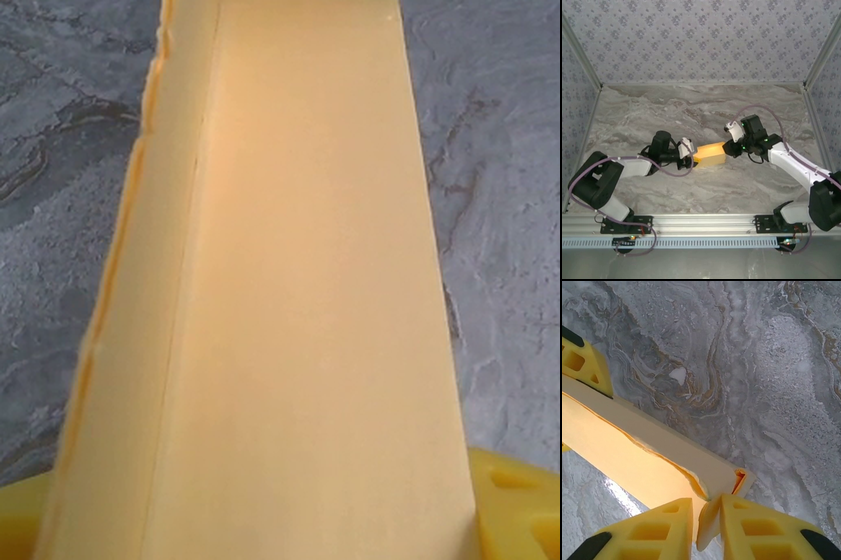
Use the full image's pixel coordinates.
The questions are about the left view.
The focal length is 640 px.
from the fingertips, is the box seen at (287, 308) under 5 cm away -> Yep.
